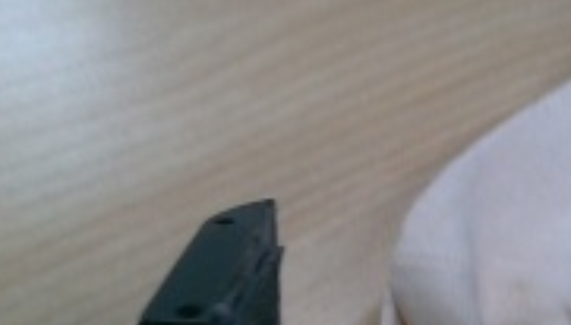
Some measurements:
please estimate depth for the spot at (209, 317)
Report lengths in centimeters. 7
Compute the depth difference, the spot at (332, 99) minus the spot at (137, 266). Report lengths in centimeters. 4
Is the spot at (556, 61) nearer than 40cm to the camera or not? yes
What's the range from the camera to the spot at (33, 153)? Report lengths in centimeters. 16
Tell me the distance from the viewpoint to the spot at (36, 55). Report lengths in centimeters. 19
